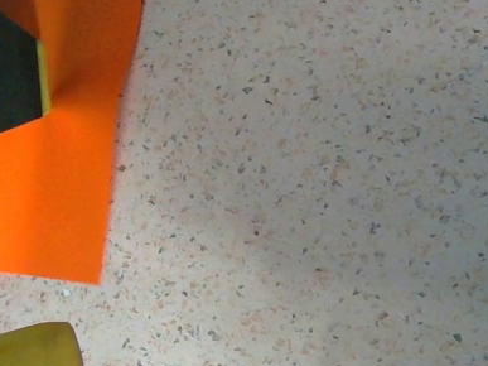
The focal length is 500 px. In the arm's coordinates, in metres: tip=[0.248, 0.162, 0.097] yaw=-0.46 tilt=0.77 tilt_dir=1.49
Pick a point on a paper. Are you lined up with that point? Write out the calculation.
Paper: pixel (23, 184)
Where the gripper would land if lowered straight down: (406, 318)
Offset right in the image ≈ -0.189 m
Offset up in the image ≈ 0.062 m
Image right, in the arm's axes = (cos(yaw), sin(yaw)) = (cos(-0.46), sin(-0.46)) = (0.896, -0.444)
Image up, in the arm's axes = (-sin(yaw), cos(yaw)) = (0.444, 0.896)
Move = offset right × image right + offset up × image up = -0.189 × (0.896, -0.444) + 0.062 × (0.444, 0.896) = (-0.142, 0.139) m
Goal = tip + move = (0.248, 0.162) + (-0.142, 0.139) = (0.106, 0.301) m
Distance to move = √((-0.142)² + 0.139²) = 0.199 m
Lined up (within 0.02 m)? 0.199 ≥ 0.02, so no
